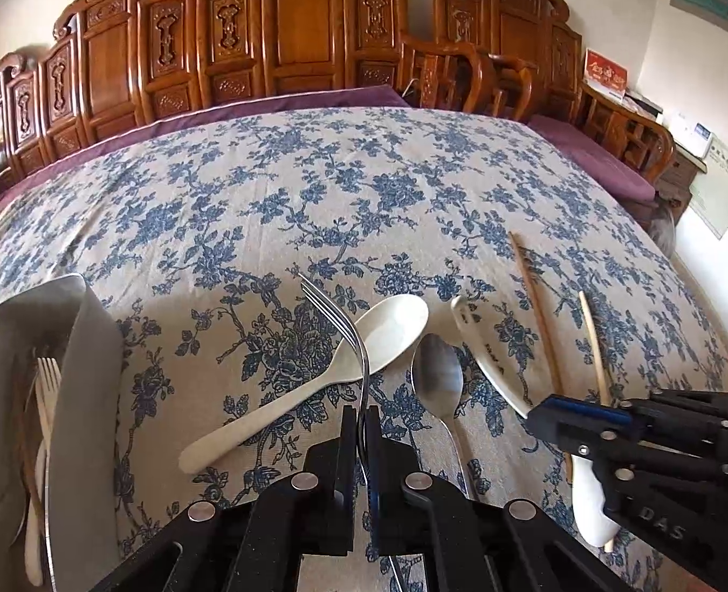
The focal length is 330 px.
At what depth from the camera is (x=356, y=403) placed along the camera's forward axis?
164mm

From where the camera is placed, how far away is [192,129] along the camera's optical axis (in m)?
0.43

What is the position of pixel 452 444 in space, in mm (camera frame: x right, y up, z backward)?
(45, -74, -151)

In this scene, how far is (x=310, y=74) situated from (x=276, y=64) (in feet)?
0.39

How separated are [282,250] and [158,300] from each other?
0.10m

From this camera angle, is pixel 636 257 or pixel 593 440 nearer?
pixel 593 440

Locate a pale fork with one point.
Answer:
(46, 387)

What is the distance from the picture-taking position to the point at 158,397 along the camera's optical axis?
0.511ft

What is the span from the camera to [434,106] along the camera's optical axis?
773 millimetres

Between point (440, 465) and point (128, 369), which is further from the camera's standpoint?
point (128, 369)

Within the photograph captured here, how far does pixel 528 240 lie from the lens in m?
0.27

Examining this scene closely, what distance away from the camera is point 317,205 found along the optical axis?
28.0cm

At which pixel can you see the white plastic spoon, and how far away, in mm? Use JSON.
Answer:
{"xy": [292, 397], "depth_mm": 158}

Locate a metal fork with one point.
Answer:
[345, 333]

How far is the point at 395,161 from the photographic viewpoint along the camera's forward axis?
1.145ft

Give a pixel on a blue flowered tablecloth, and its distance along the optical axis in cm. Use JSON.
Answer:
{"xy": [307, 193], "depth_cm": 29.1}

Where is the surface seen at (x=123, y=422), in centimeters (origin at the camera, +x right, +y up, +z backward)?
(-13.8, -6.8, -14.3)

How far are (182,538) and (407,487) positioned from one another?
56 millimetres

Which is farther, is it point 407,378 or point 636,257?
point 636,257

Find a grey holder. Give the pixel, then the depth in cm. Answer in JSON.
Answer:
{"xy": [87, 397], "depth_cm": 11.8}

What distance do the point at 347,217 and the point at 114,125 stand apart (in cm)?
118.4

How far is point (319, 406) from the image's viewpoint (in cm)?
16.2
